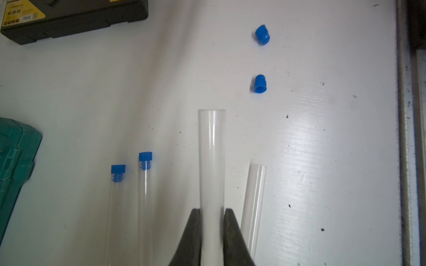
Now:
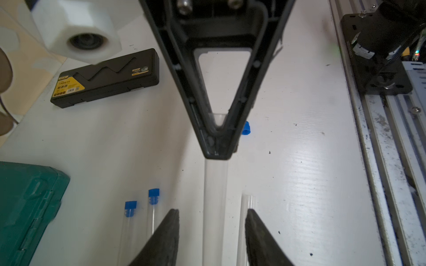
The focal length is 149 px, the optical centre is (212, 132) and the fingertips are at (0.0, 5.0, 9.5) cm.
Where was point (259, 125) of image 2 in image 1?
[278, 81]
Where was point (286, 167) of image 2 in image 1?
[305, 135]
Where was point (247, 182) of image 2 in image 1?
[257, 150]
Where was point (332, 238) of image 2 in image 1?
[347, 214]
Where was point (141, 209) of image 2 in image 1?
[130, 173]
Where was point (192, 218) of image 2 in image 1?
[189, 185]
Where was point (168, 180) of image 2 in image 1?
[162, 142]
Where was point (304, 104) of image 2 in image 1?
[337, 58]
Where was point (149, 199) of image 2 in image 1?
[140, 164]
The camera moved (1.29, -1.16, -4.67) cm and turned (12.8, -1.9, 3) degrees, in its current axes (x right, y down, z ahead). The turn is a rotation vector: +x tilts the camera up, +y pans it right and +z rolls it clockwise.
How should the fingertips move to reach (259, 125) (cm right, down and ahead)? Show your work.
Same point in image 1: (278, 81)
Lens distortion: small
With the camera's turn undone = (278, 81) rotated by (-12.8, 1.9, -3) degrees = (279, 112)
Parallax in x = 279 - 259 = 20 px
Pixels from centre = 279 - 212 = 67 px
Depth = (focal length × move right - pixels from centre × move ahead) / parallax = (149 × 1.29 - 67 × (-4.67)) / 20 = (192.21 - (-312.89)) / 20 = 505.1 / 20 = 25.3 cm
Right of the camera = (x - centre x) × depth / focal length = (259 - 212) × 25.3 / 149 = 8.0 cm
Down from the camera = (y - centre y) × depth / focal length = (125 - 132) × 25.3 / 149 = -1.2 cm
Offset = (right, down, depth) - fingertips = (8.0, -1.2, 25.3) - (0.0, 5.0, 9.5) = (8.0, -6.2, 15.8) cm
Between the fingers? no
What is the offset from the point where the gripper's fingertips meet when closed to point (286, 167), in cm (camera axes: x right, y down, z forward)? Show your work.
Same point in image 1: (305, 135)
Lens distortion: small
With the camera's turn undone = (305, 135) rotated by (-12.8, 1.9, -3) degrees = (316, 164)
Parallax in x = 316 - 286 = 30 px
Pixels from centre = 316 - 212 = 104 px
Depth = (focal length × move right - pixels from centre × move ahead) / parallax = (149 × 1.29 - 104 × (-4.67)) / 30 = (192.21 - (-485.68)) / 30 = 677.89 / 30 = 22.6 cm
Right of the camera ≈ 11.2 cm
Down from the camera ≈ 5.0 cm
Offset = (right, down, depth) - fingertips = (11.2, 5.0, 22.6) - (0.0, 5.0, 9.5) = (11.2, 0.0, 13.1) cm
Between the fingers? no
